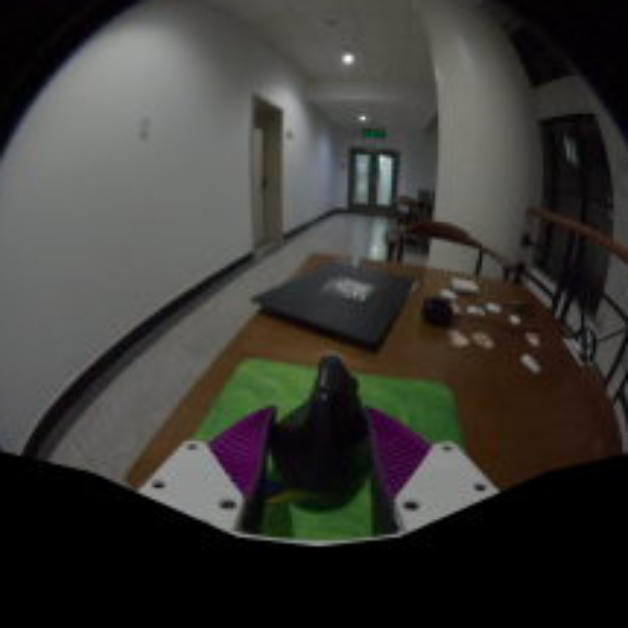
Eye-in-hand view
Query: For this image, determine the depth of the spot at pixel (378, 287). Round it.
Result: 0.5 m.
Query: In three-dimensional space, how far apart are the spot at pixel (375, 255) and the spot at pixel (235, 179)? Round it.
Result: 2.0 m.
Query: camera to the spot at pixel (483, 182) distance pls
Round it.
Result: 1.1 m.
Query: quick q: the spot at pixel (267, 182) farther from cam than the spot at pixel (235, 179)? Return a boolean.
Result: True
